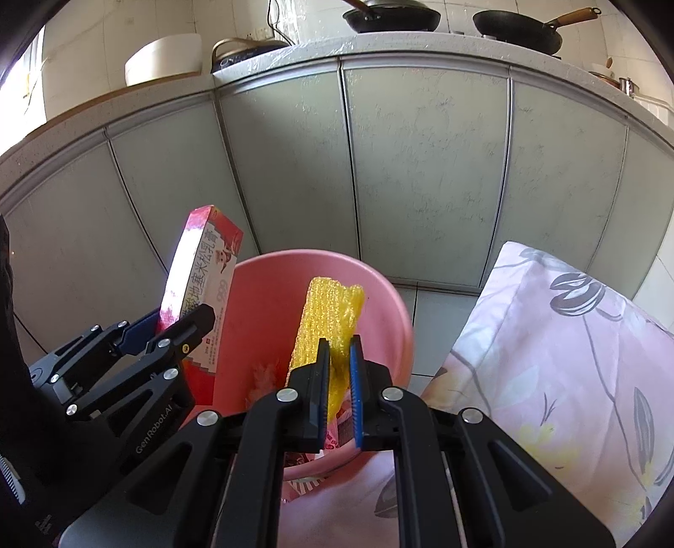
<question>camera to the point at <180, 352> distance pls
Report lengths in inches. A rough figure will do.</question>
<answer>About 4 inches</answer>
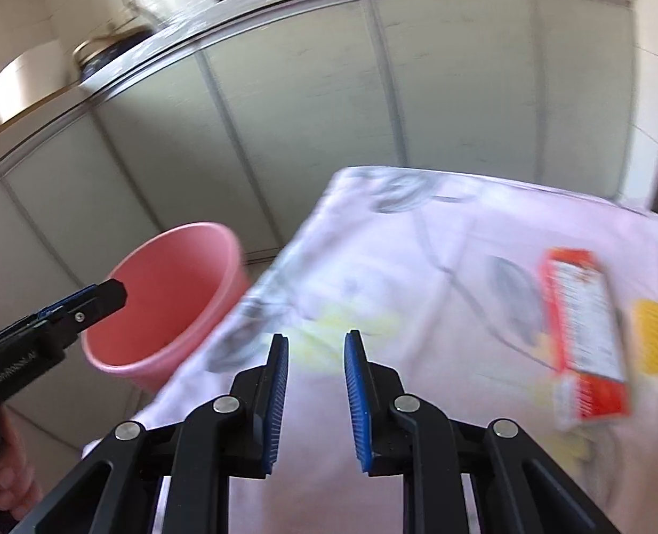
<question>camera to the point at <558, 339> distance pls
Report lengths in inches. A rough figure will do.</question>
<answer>About 7 inches</answer>
